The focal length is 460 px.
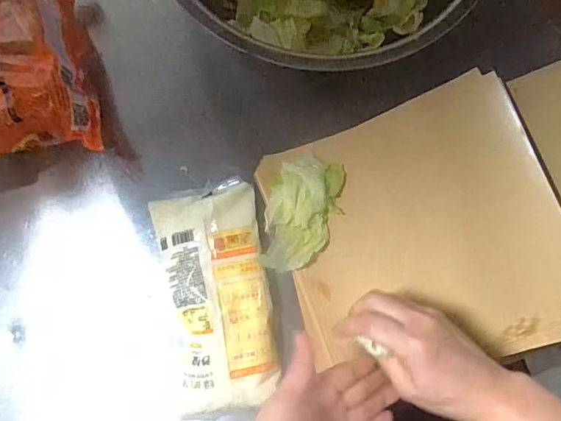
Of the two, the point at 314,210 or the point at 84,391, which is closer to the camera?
the point at 314,210

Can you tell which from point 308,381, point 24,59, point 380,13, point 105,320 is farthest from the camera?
point 105,320

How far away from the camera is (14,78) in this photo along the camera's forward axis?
488mm

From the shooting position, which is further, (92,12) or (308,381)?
(92,12)

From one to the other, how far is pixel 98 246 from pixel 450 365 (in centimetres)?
46.0

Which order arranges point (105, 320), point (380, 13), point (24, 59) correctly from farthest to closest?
point (105, 320), point (380, 13), point (24, 59)

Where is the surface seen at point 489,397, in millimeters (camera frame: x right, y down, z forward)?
(182, 162, 393)

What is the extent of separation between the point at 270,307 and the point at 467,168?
29.3 centimetres

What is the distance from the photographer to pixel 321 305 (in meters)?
0.534

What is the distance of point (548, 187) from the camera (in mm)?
526

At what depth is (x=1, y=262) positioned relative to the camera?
1.897 ft

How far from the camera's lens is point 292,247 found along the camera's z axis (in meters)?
0.539

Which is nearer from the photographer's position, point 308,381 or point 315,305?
point 308,381

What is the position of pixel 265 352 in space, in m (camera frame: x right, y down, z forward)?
(-0.016, 0.157, 0.512)

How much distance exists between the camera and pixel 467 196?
1.842ft

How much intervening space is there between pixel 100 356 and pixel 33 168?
9.88 inches

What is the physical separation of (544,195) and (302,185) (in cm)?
28.2

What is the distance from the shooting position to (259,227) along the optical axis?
21.66 inches

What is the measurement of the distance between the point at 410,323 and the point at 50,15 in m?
0.516

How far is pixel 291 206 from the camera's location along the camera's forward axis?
1.744 ft

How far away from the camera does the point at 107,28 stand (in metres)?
0.620

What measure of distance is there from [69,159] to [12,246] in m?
0.126

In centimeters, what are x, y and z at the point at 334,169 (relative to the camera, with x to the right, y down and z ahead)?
(6.6, -4.9, 55.0)
